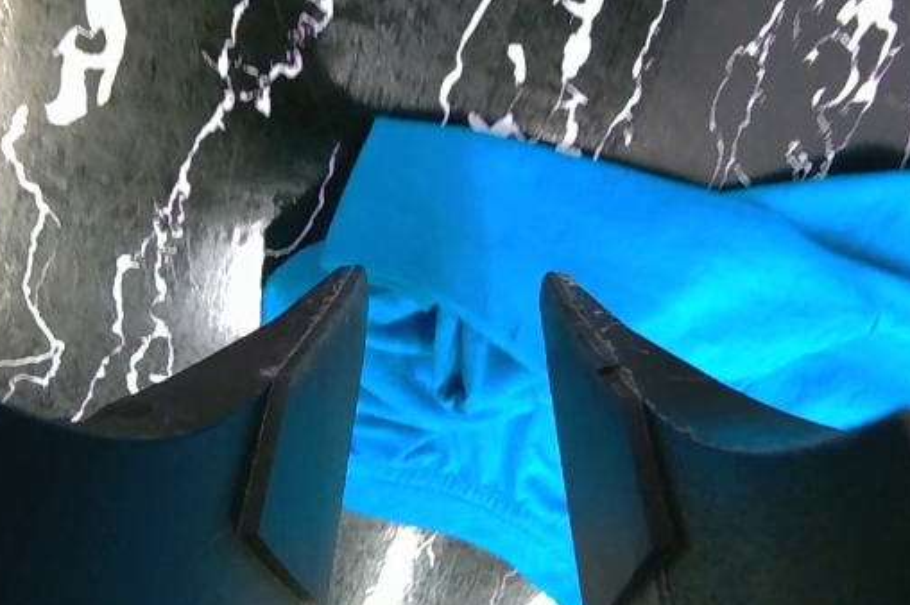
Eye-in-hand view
### For alignment with the cloth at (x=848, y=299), would you move the gripper left or right? Tell me briefly.
Right, as far as I can tell.

### Tell me how much farther the gripper must advance to line up with the cloth. Tell me briefly.
Roughly 1.8 in ahead of the tips.

